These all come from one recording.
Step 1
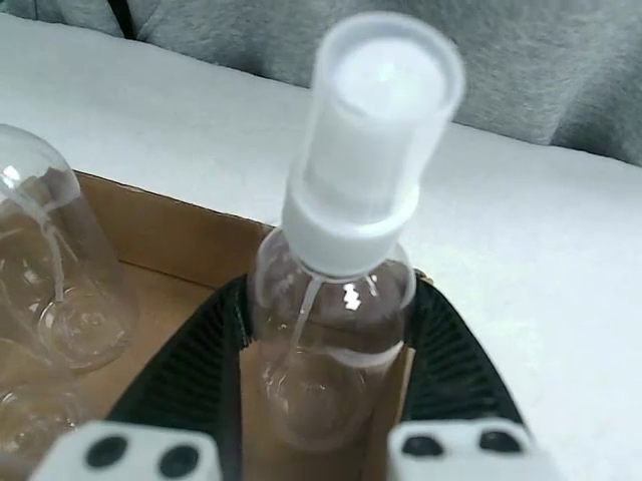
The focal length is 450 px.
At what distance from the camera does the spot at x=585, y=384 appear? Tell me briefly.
Somewhere near 200 mm.
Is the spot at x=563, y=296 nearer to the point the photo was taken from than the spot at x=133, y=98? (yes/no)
Yes.
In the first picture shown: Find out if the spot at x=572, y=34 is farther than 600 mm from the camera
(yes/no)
No.
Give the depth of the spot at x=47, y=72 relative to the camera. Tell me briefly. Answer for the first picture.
Around 284 mm.
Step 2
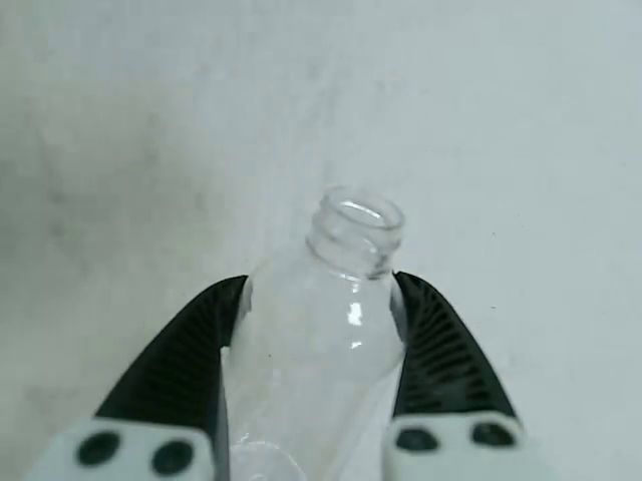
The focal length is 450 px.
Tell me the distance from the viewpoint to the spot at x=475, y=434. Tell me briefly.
The spot at x=475, y=434 sits about 78 mm away.
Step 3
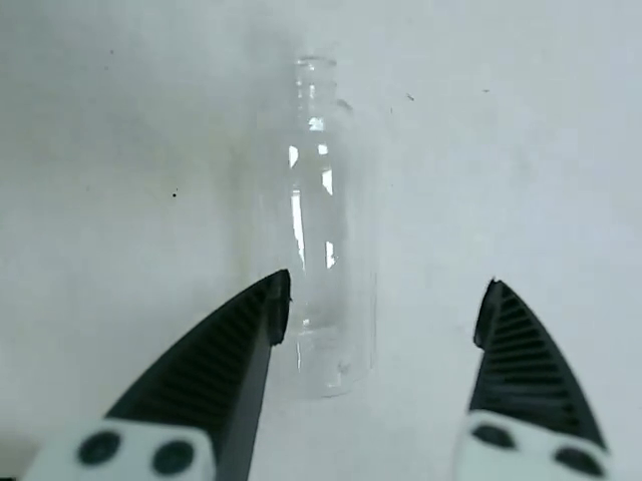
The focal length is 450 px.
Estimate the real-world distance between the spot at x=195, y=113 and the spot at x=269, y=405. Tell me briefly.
Roughly 128 mm.
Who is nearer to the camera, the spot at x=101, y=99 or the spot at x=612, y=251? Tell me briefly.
The spot at x=101, y=99, I think.
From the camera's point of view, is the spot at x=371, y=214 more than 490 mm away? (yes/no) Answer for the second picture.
No.
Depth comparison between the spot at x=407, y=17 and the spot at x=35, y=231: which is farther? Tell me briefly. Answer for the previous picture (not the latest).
The spot at x=407, y=17 is further away.
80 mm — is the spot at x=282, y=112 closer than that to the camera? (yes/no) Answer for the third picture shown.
No.
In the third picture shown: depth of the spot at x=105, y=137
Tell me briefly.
Estimated at 164 mm.
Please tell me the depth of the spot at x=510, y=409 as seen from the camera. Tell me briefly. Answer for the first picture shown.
Its depth is about 86 mm.
